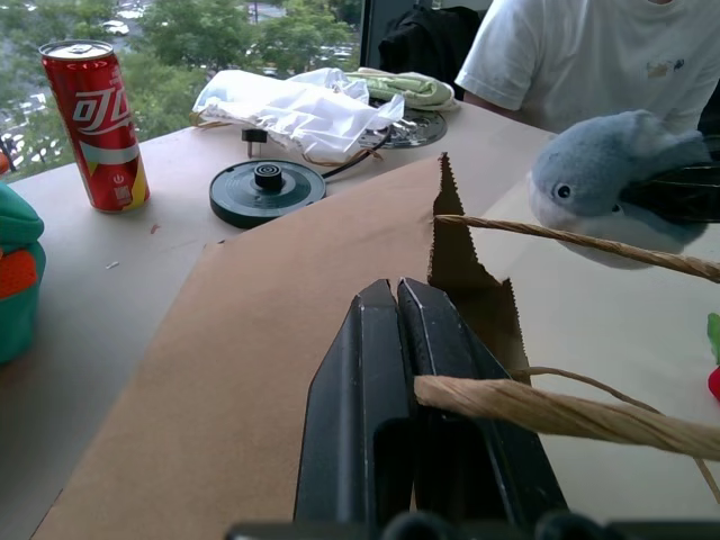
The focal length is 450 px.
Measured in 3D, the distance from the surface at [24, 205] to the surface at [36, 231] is 21 mm.
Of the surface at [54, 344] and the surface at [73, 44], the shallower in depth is the surface at [54, 344].
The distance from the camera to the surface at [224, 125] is 586 mm.
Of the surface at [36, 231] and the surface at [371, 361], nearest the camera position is the surface at [371, 361].
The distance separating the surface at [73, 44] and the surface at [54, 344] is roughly 260 mm.
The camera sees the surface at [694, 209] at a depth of 207 mm.
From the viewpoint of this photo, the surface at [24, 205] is 284 mm away.
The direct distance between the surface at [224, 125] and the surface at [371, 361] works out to 591 mm.
